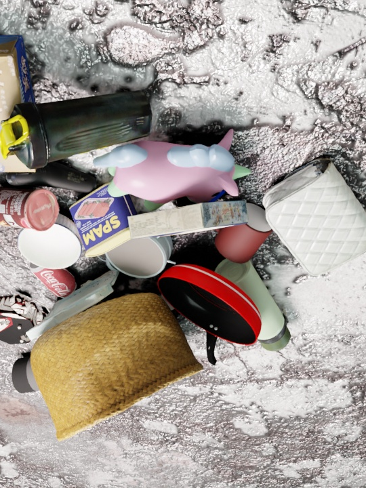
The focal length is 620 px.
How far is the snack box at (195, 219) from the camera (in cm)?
101.6
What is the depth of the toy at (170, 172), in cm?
97.9
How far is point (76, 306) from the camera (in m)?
1.198
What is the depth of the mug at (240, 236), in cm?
109.2
